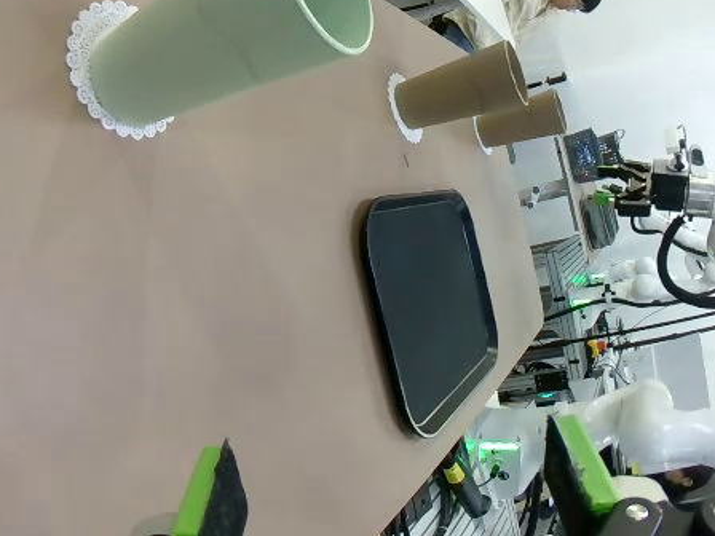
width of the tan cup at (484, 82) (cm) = 7.4
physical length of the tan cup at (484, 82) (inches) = 6.4
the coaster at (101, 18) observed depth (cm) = 31.8
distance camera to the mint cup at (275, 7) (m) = 0.242
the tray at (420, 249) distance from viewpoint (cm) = 69.8
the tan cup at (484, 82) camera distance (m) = 0.699
